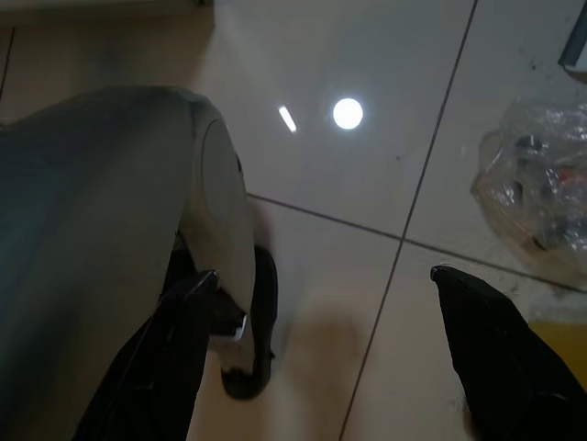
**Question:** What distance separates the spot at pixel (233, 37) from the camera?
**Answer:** 469 mm

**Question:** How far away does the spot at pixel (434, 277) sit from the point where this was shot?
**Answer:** 114 mm

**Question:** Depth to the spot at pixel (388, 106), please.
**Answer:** 458 mm

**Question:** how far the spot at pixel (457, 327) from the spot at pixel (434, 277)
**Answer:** 20 mm

